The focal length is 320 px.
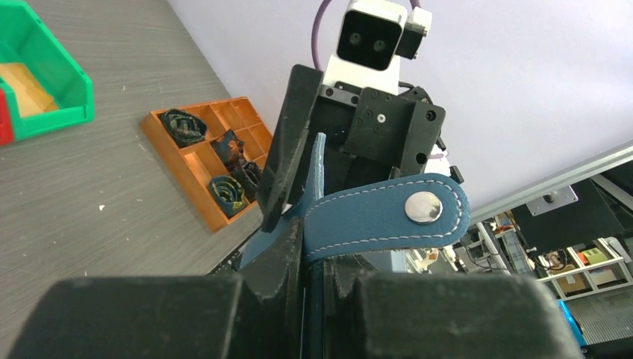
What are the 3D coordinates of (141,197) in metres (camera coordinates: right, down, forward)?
(-0.306, 0.028, 0.562)

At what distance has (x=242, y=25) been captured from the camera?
887 mm

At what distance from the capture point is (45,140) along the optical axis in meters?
0.479

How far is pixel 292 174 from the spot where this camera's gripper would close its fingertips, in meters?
0.049

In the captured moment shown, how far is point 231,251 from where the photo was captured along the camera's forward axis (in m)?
0.666

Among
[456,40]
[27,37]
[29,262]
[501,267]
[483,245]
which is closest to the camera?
[29,262]

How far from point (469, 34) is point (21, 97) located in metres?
0.852

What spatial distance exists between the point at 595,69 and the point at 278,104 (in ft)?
2.446

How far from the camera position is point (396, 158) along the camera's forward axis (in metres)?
0.233

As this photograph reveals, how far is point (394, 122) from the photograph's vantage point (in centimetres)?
23.4

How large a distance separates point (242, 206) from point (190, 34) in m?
0.580

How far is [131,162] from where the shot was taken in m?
0.579

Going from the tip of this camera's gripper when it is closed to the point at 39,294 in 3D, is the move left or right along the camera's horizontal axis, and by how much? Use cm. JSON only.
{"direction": "left", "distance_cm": 33.8}

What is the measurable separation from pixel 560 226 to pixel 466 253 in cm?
26.2

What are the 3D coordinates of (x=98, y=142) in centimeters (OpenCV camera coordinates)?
(-37.1, -6.7, 54.6)

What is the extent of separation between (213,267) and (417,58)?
66.1 centimetres

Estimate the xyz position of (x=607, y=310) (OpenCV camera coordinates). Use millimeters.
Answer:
(3624, 1597, 3979)

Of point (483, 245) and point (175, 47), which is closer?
point (175, 47)

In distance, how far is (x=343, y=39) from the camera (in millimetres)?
234

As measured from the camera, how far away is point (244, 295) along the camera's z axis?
0.110ft

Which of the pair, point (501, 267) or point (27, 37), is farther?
point (501, 267)

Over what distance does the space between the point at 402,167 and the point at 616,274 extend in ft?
17.803

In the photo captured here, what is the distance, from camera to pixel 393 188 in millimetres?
92

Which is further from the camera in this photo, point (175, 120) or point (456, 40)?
point (456, 40)

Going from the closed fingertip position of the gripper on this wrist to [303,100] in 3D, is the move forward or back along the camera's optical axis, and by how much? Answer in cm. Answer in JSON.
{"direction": "forward", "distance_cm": 6.9}

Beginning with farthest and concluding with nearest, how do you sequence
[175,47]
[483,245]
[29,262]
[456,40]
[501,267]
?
[483,245] > [501,267] > [175,47] > [456,40] > [29,262]

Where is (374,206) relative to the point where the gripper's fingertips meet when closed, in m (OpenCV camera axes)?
(0.019, -0.010, -0.056)
